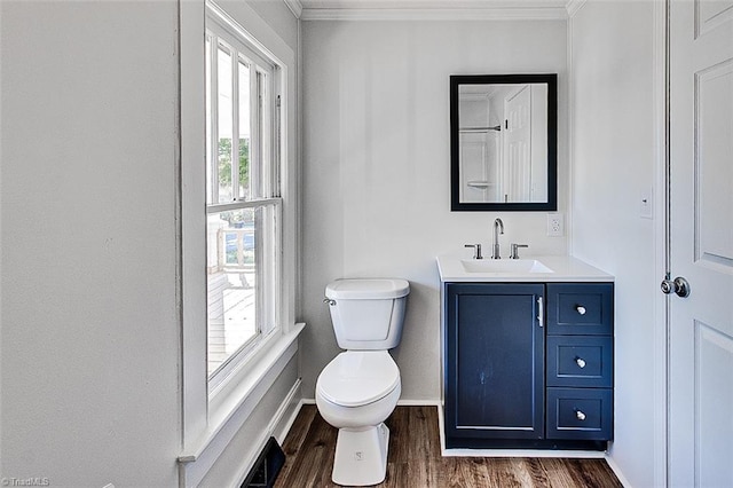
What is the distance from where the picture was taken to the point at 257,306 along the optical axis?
252 cm

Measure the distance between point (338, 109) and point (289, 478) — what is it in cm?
194

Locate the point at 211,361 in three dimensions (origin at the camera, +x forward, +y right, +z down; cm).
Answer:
(197, -57, 43)

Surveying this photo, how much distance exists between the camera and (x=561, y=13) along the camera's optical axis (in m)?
2.97

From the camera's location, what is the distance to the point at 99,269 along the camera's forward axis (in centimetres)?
115

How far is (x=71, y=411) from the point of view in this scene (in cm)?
105

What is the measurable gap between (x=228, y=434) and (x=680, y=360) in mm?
1538

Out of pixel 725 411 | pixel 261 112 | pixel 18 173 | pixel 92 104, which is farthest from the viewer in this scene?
pixel 261 112

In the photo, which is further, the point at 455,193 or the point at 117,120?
the point at 455,193

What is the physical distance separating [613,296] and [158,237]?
190 centimetres

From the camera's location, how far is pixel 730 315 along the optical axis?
1465mm

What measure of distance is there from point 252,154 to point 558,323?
1584 mm

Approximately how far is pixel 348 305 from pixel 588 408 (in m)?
1.23

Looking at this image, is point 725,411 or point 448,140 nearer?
point 725,411

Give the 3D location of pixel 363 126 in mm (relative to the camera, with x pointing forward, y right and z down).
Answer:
(3068, -16, -669)

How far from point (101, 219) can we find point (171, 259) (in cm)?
36

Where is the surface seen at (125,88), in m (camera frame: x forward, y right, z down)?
(1.26, -0.56, -0.36)

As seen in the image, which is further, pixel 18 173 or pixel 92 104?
pixel 92 104

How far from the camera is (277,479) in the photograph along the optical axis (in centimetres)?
235

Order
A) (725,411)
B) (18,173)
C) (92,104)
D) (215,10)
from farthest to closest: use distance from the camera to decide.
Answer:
(215,10) → (725,411) → (92,104) → (18,173)

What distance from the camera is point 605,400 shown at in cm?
240

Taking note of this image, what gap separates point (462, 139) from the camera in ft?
9.92

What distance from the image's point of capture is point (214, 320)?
2006 mm
